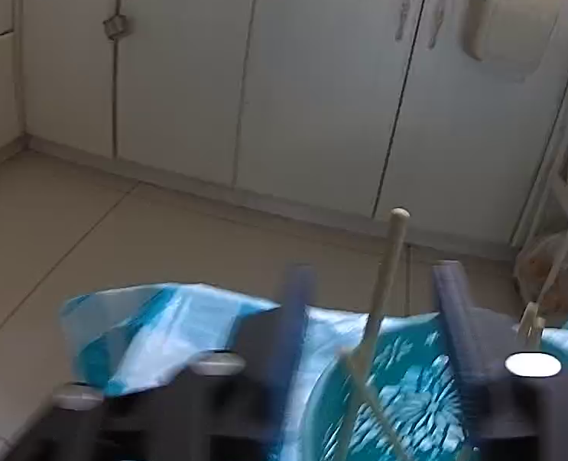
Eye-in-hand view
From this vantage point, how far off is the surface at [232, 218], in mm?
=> 1253 mm
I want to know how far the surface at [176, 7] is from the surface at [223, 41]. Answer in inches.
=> 5.7 in
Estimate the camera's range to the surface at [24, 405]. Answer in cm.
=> 70.7 cm
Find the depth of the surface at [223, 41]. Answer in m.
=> 1.025 m
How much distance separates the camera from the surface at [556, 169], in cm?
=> 94.8 cm
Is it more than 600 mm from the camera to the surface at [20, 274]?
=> yes
